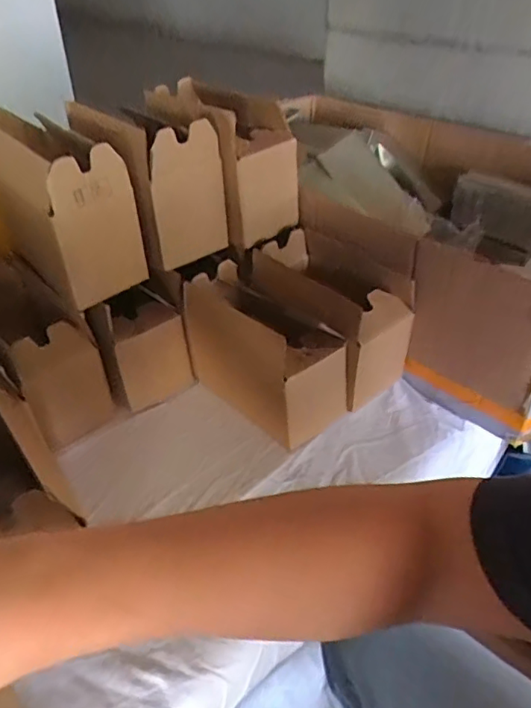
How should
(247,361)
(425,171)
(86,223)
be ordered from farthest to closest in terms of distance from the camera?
(425,171) > (247,361) > (86,223)

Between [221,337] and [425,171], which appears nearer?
[221,337]

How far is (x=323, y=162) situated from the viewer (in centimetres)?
83.1

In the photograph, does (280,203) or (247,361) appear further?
(280,203)

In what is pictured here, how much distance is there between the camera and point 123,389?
0.676m

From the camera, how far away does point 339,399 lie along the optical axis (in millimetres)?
662

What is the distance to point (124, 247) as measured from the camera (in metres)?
0.596

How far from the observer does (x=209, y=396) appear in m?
0.691

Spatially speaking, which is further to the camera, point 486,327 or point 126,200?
point 486,327

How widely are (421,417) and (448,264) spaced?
0.191 metres

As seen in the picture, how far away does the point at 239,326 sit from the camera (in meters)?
0.603

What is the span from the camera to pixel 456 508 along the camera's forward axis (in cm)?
30.0

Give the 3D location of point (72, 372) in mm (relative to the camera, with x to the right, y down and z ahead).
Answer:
(-223, 21, 648)

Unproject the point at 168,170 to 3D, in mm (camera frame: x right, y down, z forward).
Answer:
(-121, -228, 694)

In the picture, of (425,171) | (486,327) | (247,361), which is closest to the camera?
(247,361)

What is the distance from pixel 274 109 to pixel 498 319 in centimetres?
39.2

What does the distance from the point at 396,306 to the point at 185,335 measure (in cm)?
25.2

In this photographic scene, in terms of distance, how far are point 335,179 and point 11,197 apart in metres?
0.471

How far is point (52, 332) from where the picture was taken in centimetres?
62.0

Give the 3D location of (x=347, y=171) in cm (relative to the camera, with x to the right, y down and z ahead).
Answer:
(12.5, -27.8, 84.9)

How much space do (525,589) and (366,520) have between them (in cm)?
8.0

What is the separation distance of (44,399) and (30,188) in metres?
0.237

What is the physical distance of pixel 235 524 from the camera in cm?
27.6
